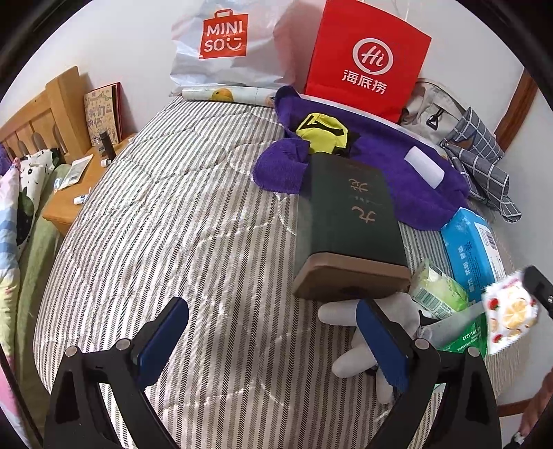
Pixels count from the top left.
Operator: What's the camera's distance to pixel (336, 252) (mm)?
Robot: 127 mm from the camera.
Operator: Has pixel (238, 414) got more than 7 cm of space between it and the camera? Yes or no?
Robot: Yes.
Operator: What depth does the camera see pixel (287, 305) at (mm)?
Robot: It's about 170 mm away.
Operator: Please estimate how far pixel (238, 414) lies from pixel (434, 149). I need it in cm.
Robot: Roughly 54.1 cm in a straight line.
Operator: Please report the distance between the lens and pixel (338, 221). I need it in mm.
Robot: About 141 mm.
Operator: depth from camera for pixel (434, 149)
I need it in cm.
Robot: About 33.0 cm.
